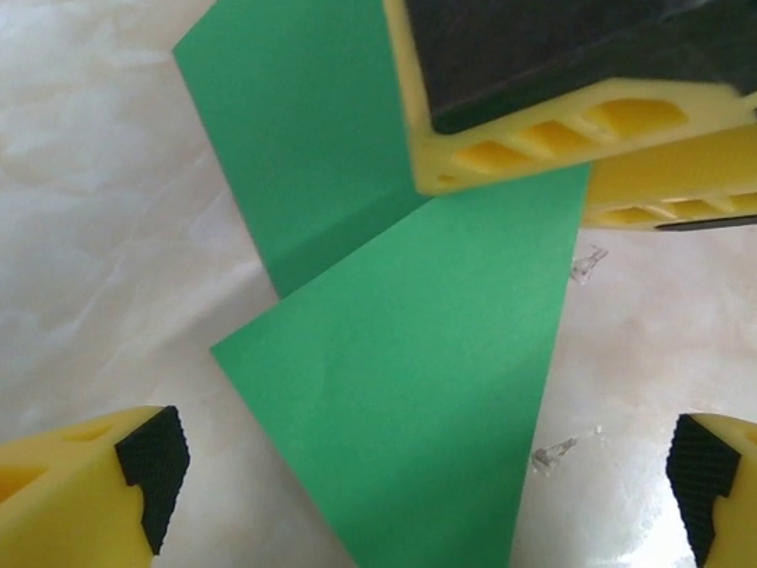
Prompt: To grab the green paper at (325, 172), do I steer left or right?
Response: left

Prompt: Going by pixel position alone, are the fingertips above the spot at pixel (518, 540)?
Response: yes

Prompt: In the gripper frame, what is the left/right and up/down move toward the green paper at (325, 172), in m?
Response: left by 0.027 m, then up by 0.024 m

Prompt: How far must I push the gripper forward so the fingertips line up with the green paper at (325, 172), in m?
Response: about 0.069 m

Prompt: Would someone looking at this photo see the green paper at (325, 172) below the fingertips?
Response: no

